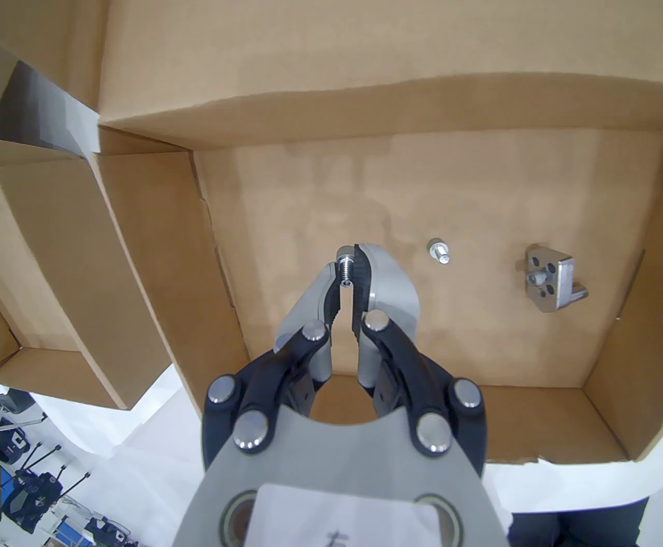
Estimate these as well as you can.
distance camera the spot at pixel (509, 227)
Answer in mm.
159 millimeters.
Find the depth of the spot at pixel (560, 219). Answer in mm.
153 millimeters.
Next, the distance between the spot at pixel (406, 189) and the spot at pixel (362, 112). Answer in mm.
61 millimeters.
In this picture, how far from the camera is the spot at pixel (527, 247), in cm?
16.3 centimeters.
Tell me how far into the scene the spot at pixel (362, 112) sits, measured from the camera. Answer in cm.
11.2 centimeters.
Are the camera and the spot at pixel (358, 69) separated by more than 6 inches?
No.
